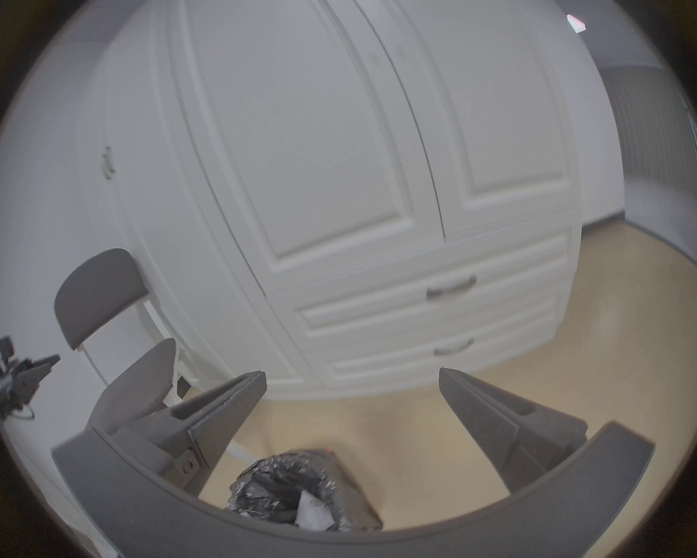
Compute the depth of pixel (443, 421) in camera coordinates.
40 centimeters.

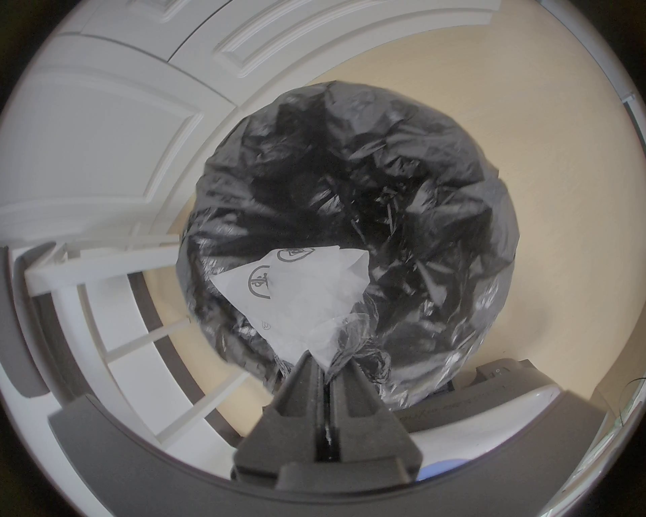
Compute the depth of pixel (253, 124) in camera coordinates.
10 centimeters.

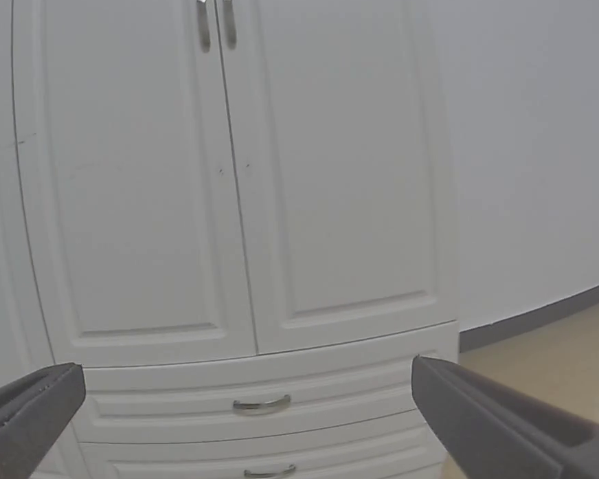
Compute the depth of pixel (266, 247) in camera coordinates.
61 centimeters.

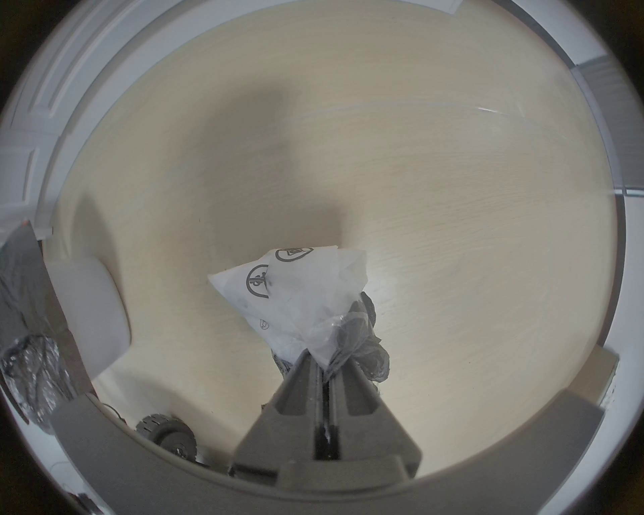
Compute the depth of pixel (191, 267) in camera coordinates.
15 centimeters.

